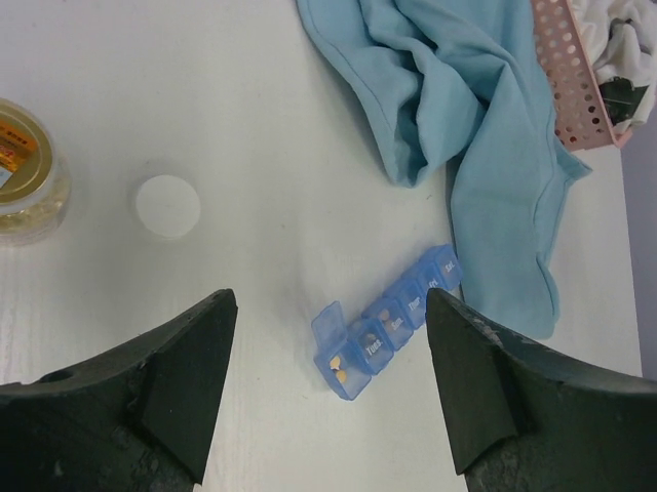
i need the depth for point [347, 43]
13.3 inches
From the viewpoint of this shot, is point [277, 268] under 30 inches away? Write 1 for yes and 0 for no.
1
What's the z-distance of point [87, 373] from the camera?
3.0 inches
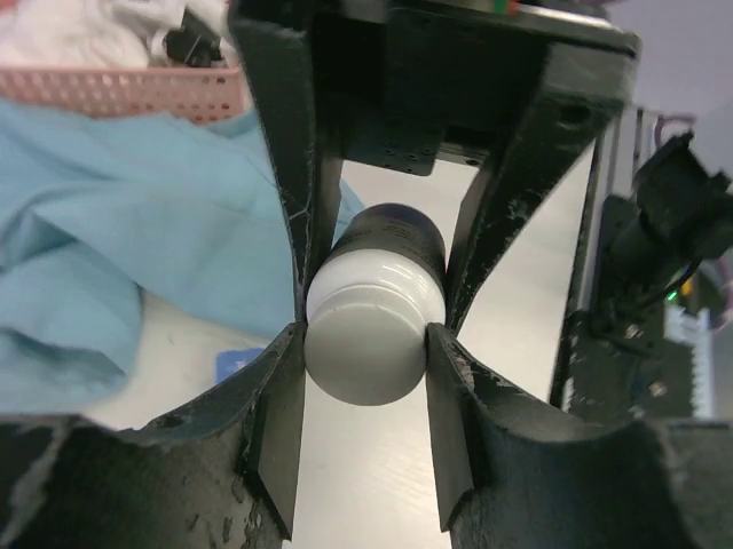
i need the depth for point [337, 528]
12.0 inches
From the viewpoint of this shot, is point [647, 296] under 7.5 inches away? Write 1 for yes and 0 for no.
0
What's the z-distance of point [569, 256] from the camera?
18.6 inches
